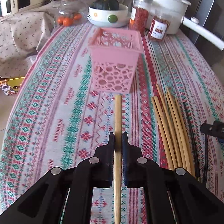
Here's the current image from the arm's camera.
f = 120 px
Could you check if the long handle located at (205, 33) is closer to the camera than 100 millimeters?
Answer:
Nope
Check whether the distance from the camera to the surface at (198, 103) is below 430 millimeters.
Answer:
Yep
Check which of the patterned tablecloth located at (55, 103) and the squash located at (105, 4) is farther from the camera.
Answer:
squash
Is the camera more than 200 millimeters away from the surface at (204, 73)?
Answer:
Yep
